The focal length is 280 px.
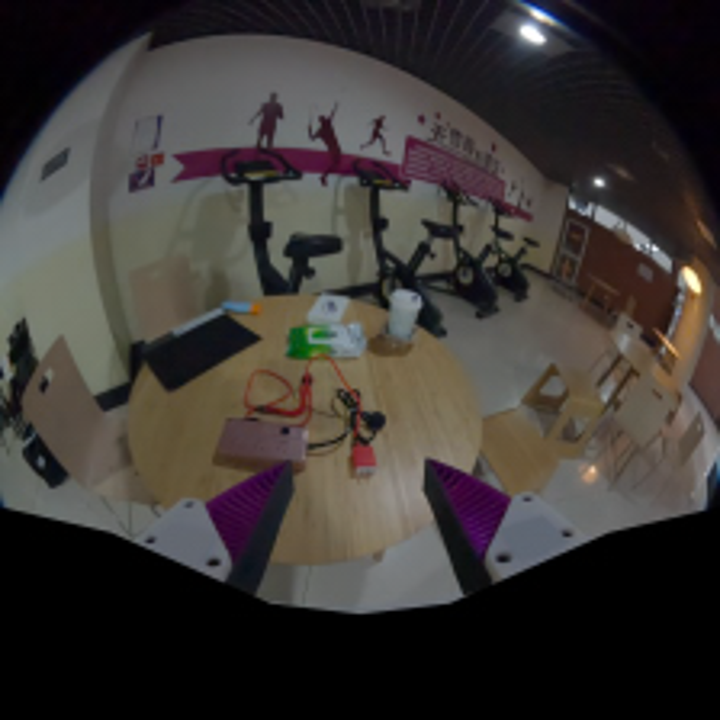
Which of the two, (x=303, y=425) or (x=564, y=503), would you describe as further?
(x=564, y=503)

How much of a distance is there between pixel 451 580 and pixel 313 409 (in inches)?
42.54

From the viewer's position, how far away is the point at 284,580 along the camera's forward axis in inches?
34.00

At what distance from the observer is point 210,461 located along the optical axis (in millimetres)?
438

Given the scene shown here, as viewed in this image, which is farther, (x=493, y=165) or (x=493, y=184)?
(x=493, y=184)

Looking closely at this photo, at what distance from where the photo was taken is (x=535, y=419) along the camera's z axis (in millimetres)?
1749

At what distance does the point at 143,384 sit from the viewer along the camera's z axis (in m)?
0.546

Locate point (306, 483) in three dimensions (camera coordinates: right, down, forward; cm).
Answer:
(-9.2, 21.4, 44.4)

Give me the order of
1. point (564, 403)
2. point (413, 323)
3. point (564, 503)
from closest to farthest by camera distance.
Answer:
1. point (413, 323)
2. point (564, 503)
3. point (564, 403)

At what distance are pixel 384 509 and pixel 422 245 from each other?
2.000 meters

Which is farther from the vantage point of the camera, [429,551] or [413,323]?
[429,551]

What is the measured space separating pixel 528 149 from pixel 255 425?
5.614m

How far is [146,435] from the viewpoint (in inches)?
17.22

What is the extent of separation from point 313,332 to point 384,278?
169.1 cm

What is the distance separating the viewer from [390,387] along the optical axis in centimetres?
68.0

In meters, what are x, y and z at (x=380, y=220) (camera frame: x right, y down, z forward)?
(0.175, -1.186, 2.198)

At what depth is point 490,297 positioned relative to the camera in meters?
2.969

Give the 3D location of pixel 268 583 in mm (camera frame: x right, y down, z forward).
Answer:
(-386, 940, 835)

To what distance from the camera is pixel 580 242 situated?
5016mm

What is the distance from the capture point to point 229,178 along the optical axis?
1255 millimetres

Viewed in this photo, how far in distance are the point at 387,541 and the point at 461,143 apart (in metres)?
4.049

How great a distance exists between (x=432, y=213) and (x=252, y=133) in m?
2.379

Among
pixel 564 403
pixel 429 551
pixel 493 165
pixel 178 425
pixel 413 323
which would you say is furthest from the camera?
pixel 493 165
